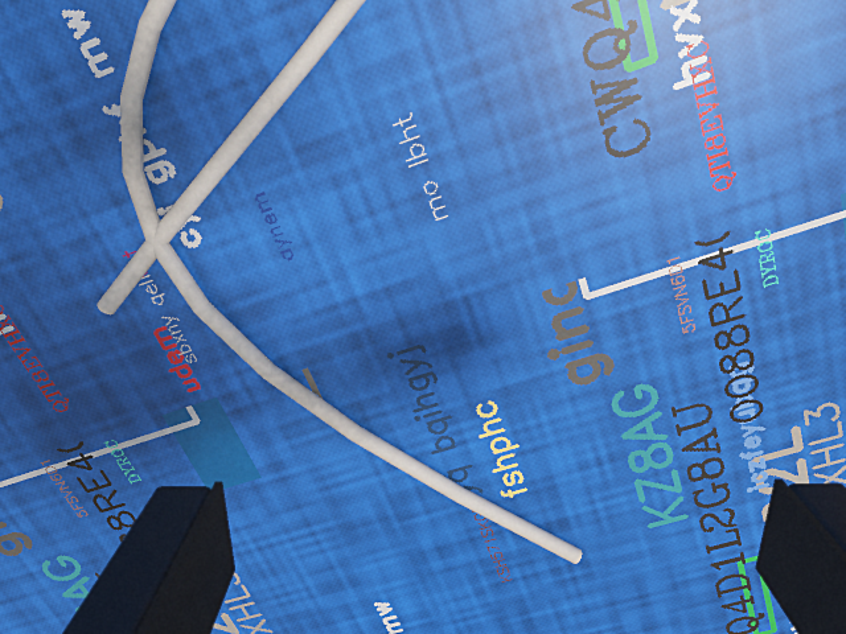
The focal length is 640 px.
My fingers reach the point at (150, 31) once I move 8.9 cm to the left, 7.9 cm up and 11.0 cm forward.
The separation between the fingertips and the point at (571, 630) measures 20.4 cm.
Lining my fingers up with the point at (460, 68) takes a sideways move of 0.2 cm to the left.
